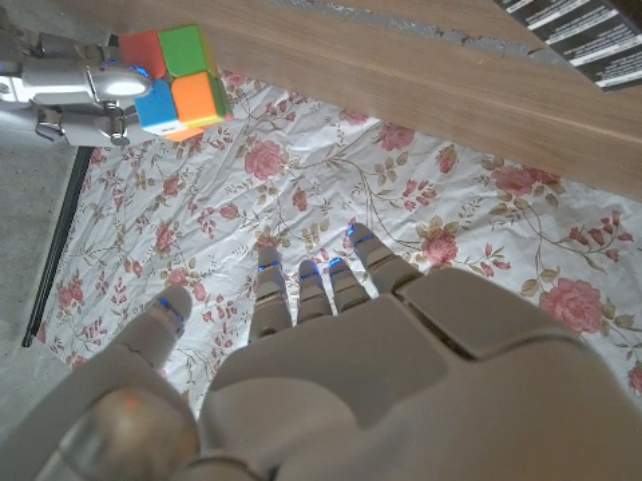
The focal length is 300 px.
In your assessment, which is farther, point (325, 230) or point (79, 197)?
point (79, 197)

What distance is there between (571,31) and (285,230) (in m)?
0.483

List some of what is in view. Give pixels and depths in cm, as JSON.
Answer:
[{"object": "black-and-white box", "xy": [607, 34], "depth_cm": 18.8}, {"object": "cube", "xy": [175, 83], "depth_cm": 17.5}]

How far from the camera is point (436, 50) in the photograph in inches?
12.90

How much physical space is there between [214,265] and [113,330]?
13.94 inches

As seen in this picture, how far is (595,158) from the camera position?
1.354 feet

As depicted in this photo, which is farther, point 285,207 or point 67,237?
point 67,237

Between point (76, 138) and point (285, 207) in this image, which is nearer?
point (76, 138)

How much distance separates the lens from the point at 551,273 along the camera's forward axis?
0.477 m

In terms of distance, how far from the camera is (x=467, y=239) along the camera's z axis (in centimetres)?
51.1

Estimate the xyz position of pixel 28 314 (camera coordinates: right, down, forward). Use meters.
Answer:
(-0.908, 0.211, 0.857)

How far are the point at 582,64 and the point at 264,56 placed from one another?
437 mm

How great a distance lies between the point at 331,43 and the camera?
0.391 meters

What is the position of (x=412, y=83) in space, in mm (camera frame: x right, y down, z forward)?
(118, -190, 408)

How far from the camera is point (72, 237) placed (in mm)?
813

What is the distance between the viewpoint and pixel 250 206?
0.638 metres

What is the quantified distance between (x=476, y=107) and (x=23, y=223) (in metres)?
1.088

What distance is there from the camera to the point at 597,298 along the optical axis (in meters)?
0.466
